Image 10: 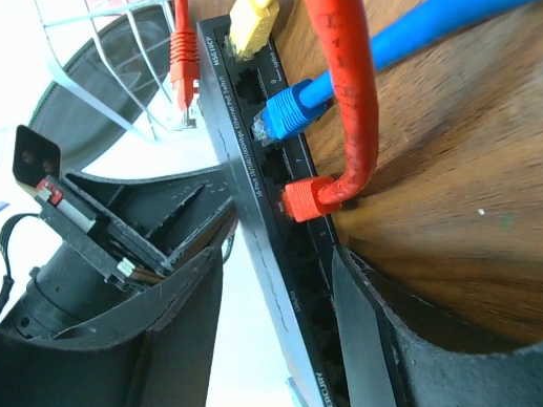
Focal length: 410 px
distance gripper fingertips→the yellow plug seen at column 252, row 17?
7.9 centimeters
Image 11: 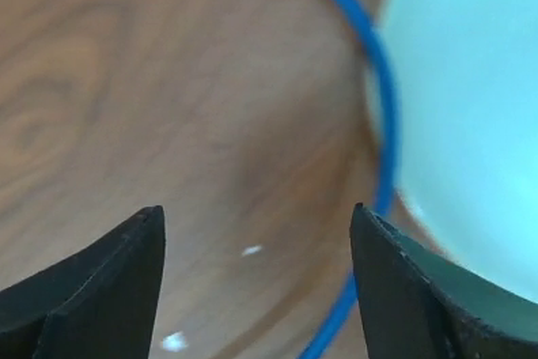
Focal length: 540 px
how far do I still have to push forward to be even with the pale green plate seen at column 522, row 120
6.0 centimeters
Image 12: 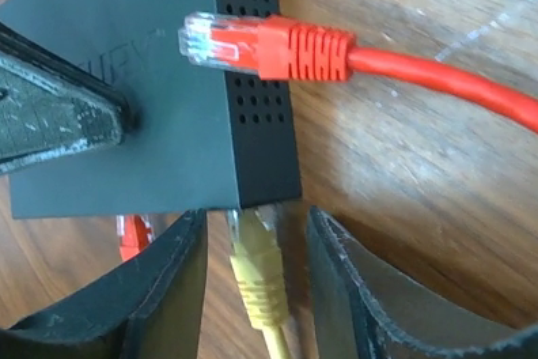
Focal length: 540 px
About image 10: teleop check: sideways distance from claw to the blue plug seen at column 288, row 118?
right: 0.4 centimeters
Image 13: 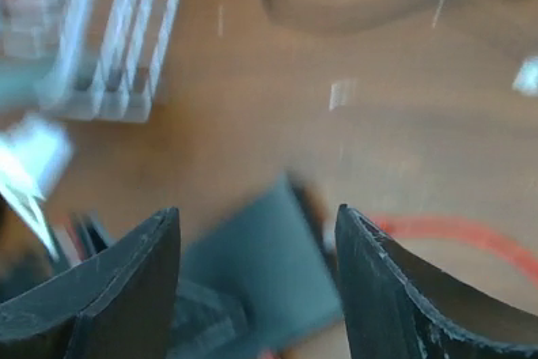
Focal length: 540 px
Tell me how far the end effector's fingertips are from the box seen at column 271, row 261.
20.9 centimeters
